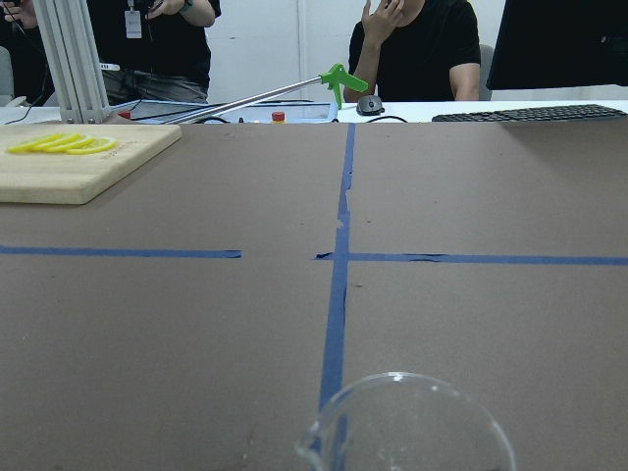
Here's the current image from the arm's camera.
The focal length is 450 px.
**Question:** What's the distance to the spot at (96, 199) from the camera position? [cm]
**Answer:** That's 43.1 centimeters.

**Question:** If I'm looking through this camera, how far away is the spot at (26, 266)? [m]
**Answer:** Estimated at 0.322 meters.

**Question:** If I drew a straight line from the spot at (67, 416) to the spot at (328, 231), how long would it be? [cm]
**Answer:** Close to 21.7 centimeters.

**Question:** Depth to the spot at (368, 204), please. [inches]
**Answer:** Somewhere near 16.0 inches.

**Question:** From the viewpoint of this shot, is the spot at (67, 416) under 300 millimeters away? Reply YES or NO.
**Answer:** YES

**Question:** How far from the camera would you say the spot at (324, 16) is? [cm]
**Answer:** Estimated at 235.6 centimeters.

